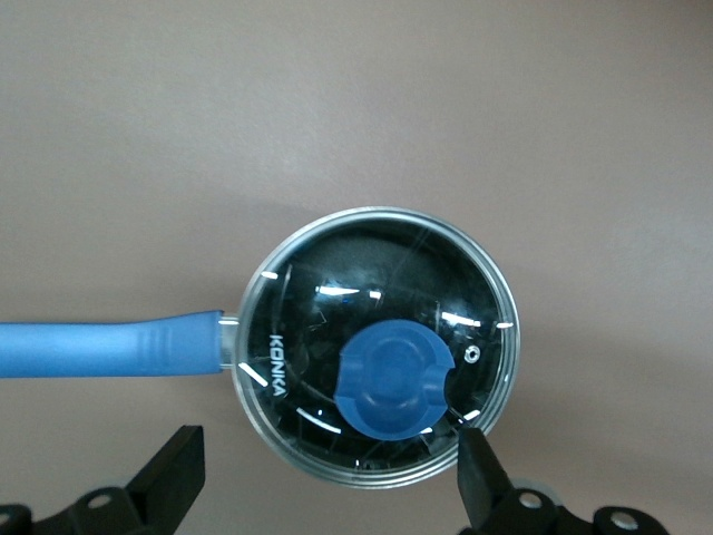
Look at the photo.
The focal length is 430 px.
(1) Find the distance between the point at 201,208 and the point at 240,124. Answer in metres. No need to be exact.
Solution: 0.07 metres
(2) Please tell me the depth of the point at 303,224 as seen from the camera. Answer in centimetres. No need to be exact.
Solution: 33 centimetres
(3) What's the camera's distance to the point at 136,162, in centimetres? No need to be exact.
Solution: 31 centimetres
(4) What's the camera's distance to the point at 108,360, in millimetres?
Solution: 235 millimetres
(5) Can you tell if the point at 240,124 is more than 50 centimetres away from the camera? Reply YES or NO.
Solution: NO
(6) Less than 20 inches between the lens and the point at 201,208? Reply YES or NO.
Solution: YES
